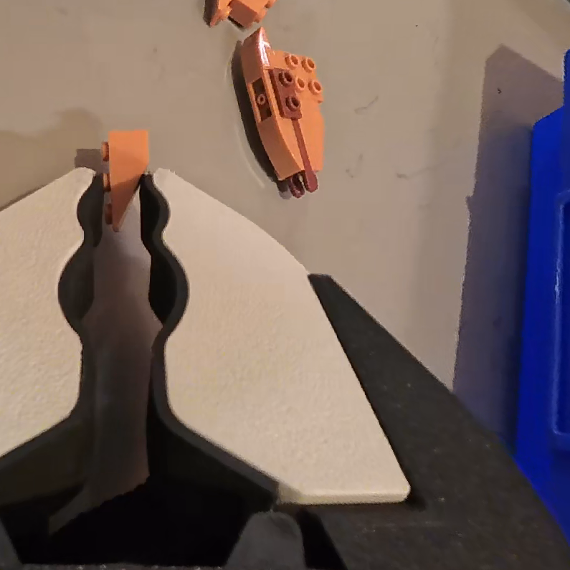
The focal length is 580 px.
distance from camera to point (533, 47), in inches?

10.7 in

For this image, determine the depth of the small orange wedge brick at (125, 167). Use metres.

0.133 m

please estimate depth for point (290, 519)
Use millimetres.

67 mm

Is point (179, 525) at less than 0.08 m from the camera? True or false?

false

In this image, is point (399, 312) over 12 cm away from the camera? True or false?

true

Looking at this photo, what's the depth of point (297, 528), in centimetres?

6.7 cm

